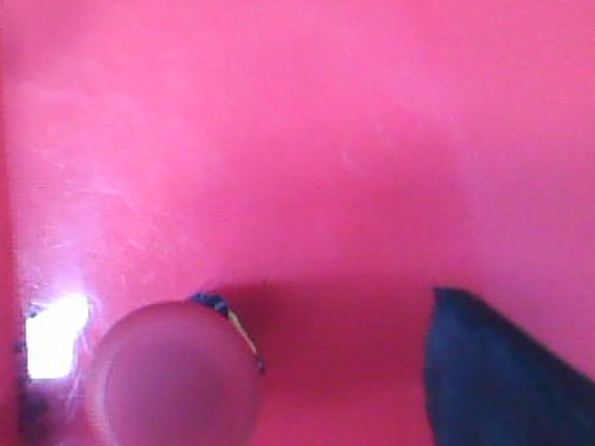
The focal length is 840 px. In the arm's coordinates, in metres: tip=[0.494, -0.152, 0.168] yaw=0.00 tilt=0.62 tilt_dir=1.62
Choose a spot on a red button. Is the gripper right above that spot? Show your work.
Red button: at (173, 388)
Going straight down, the gripper lands at: (208, 363)
Gap right in the picture ≈ -0.007 m
Gap up in the picture ≈ -0.005 m
Picture right, in the arm's axes = (cos(yaw), sin(yaw)) = (cos(0.00), sin(0.00)) = (1.000, 0.000)
Picture up, in the arm's axes = (-sin(yaw), cos(yaw)) = (0.000, 1.000)
Move = gap right × picture right + gap up × picture up = -0.007 × (1.000, 0.000) + (-0.005) × (0.000, 1.000) = (-0.007, -0.005) m
Goal = tip + move = (0.494, -0.152) + (-0.007, -0.005) = (0.487, -0.157) m
Distance to move = √((-0.007)² + (-0.005)²) = 0.009 m
Lined up (within 0.02 m)? 0.009 < 0.02, so yes
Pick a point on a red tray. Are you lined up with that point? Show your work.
Red tray: at (362, 82)
Going straight down, the gripper lands at: (208, 363)
Gap right in the picture ≈ 0.051 m
Gap up in the picture ≈ 0.085 m
Picture right, in the arm's axes = (cos(yaw), sin(yaw)) = (cos(0.00), sin(0.00)) = (1.000, 0.000)
Picture up, in the arm's axes = (-sin(yaw), cos(yaw)) = (0.000, 1.000)
Move = gap right × picture right + gap up × picture up = 0.051 × (1.000, 0.000) + 0.085 × (0.000, 1.000) = (0.051, 0.085) m
Goal = tip + move = (0.494, -0.152) + (0.051, 0.085) = (0.545, -0.067) m
Distance to move = √(0.051² + 0.085²) = 0.099 m
Lined up (within 0.02 m)? 0.099 ≥ 0.02, so no
